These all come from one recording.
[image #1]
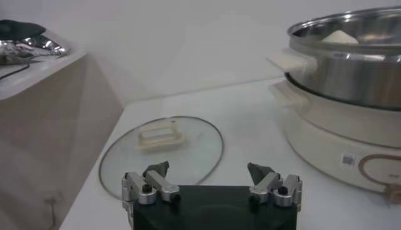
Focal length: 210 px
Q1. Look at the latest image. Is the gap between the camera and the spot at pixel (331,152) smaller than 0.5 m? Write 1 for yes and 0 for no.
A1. 1

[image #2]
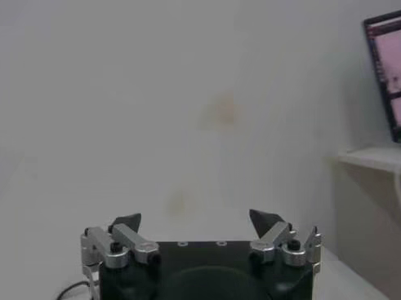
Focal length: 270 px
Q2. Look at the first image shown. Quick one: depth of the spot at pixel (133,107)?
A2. 0.697 m.

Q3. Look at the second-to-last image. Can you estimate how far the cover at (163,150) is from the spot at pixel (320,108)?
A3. 0.328 m.

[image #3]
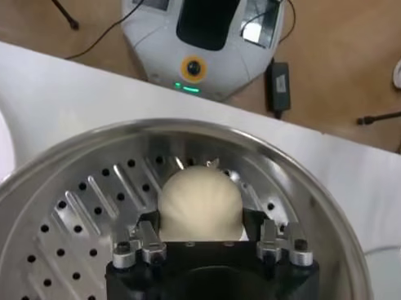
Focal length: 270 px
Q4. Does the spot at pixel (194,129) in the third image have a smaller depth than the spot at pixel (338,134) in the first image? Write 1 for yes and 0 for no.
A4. 1

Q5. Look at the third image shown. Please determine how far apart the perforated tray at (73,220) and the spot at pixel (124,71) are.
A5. 1.040 m.

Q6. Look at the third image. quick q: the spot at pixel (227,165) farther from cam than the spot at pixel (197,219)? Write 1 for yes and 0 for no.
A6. 1

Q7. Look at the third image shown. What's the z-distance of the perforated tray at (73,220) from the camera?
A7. 0.224 m.

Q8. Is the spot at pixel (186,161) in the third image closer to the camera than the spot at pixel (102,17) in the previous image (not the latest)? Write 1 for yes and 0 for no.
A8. 1

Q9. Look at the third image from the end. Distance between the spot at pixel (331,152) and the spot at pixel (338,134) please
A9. 0.034 m.

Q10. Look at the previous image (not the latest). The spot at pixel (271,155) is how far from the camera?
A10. 0.628 m.

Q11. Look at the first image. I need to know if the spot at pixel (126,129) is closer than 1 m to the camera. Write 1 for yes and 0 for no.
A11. 1

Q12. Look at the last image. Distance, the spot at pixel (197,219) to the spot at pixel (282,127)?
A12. 0.270 m.

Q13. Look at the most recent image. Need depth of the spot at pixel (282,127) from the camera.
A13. 0.422 m.

